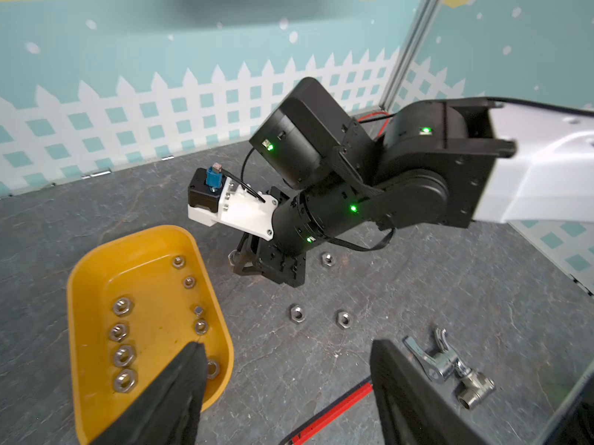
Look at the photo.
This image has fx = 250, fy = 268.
**For the shallow yellow-orange plastic tray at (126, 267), what's the left/right correction for the gripper? Answer in cm. No need to be exact. Reply in plain English.**
Around 26 cm to the left.

**Forward gap along the gripper's axis between gripper tips and the shallow yellow-orange plastic tray? Answer in cm. No need to be exact. Reply in plain English.**
I'd say 26 cm.

